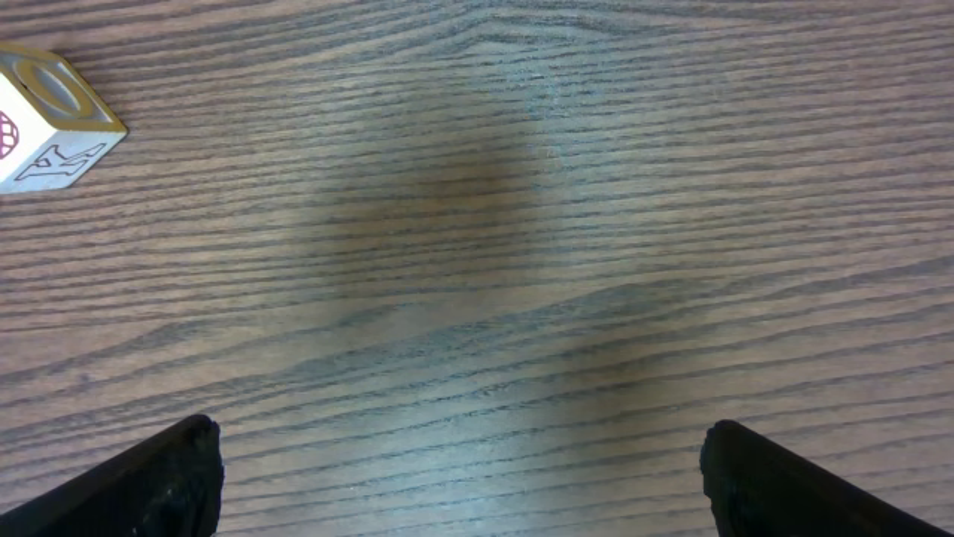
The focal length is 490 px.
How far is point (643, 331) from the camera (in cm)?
16.8
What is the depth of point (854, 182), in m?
0.155
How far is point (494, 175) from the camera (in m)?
0.156
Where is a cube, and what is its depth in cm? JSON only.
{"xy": [61, 129], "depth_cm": 13.1}
